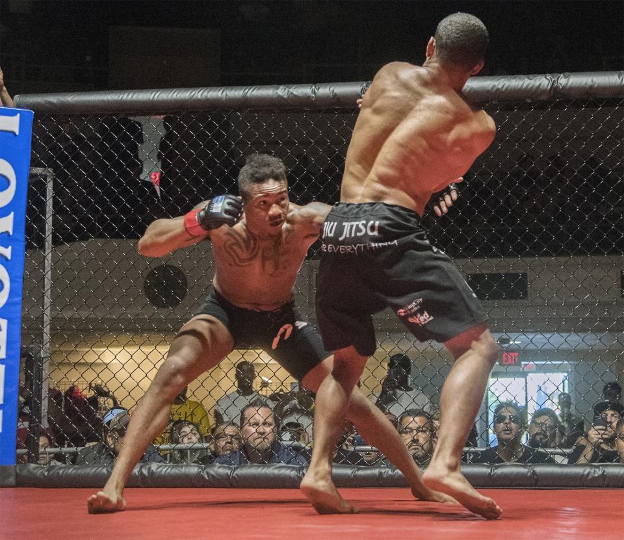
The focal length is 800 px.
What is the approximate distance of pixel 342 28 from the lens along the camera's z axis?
945cm

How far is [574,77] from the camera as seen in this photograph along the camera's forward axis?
283 centimetres

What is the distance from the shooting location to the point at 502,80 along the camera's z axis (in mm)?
2844

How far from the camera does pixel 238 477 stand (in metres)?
2.81

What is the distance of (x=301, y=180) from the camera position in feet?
23.4

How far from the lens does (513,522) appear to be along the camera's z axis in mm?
1734

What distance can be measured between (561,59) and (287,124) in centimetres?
338

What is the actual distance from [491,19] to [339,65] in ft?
5.88

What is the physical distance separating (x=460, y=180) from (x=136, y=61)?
786 centimetres

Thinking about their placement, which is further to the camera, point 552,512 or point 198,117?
point 198,117

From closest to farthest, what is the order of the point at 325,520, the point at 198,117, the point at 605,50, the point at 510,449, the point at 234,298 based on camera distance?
the point at 325,520, the point at 234,298, the point at 510,449, the point at 198,117, the point at 605,50

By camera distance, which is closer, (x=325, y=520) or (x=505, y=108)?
(x=325, y=520)

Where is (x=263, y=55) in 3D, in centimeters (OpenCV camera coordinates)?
(-56, -250, 928)

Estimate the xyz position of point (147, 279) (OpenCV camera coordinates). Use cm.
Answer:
(-158, 9, 764)

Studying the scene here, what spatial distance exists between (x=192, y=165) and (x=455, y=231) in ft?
8.30

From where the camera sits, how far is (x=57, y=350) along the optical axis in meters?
8.20

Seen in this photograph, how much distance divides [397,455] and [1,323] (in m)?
1.51

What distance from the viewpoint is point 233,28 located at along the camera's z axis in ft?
31.0

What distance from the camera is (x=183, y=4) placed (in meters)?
9.82

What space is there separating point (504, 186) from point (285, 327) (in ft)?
17.0

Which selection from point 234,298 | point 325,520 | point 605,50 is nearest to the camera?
point 325,520

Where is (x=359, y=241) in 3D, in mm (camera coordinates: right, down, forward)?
(109, -65, 1819)

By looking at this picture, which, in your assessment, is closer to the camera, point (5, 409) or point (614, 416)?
point (5, 409)
